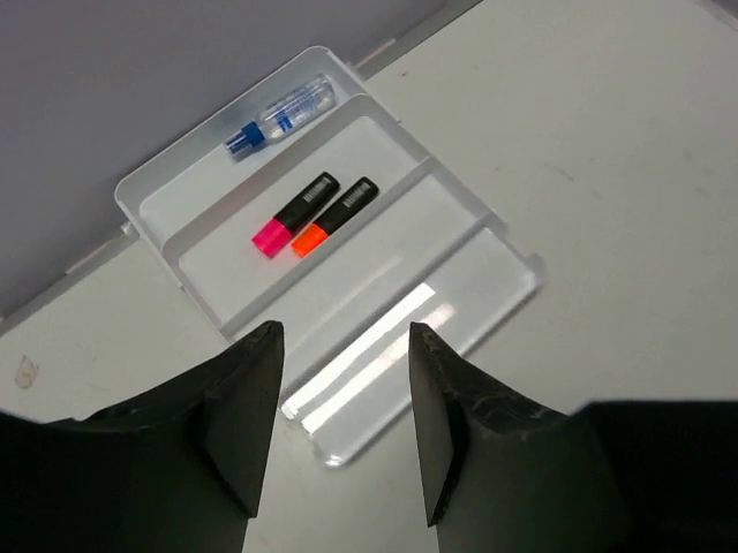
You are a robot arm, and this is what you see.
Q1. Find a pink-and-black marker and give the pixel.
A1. (x=296, y=214)

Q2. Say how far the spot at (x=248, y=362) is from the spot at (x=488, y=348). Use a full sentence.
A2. The vector from the spot at (x=248, y=362) to the spot at (x=488, y=348) has a length of 350 mm.

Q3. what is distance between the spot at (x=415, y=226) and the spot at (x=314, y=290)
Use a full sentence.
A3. The vector from the spot at (x=415, y=226) to the spot at (x=314, y=290) has a length of 120 mm.

